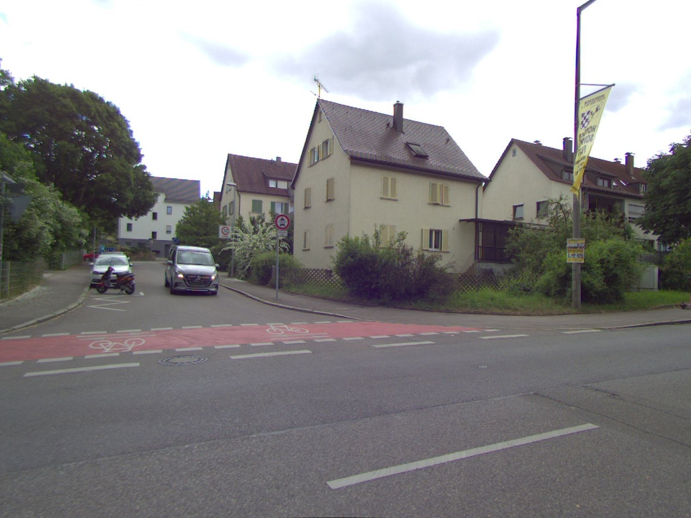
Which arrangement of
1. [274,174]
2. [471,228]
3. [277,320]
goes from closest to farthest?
[277,320]
[471,228]
[274,174]

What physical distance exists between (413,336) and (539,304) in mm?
7882

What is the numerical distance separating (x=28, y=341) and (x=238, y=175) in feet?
142

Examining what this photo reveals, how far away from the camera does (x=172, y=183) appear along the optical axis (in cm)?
7343

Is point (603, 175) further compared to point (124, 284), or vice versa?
point (603, 175)

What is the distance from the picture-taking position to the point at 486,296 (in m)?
15.4

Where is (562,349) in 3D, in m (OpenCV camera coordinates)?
(4.08, 1.62, 8.03)

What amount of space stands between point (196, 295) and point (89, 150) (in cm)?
3351

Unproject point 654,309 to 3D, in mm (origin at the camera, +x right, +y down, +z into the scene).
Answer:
(11237, 1755, 15571)

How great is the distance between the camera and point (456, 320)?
12322 millimetres

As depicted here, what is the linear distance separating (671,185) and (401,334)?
79.8ft

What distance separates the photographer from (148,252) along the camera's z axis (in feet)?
211

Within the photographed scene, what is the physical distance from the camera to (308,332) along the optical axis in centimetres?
960

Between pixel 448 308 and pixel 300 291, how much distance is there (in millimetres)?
6329

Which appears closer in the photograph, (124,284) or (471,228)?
(124,284)

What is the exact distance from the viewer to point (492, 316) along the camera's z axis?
13.3 metres

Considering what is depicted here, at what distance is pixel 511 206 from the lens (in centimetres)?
3740

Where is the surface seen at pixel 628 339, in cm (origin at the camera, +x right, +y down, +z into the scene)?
(617, 168, 933)

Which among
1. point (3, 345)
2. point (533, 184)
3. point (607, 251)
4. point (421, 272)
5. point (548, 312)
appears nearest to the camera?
point (3, 345)

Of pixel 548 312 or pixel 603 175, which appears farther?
pixel 603 175

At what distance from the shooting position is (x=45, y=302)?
1231cm

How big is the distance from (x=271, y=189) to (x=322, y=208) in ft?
77.8

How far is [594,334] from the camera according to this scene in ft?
33.0
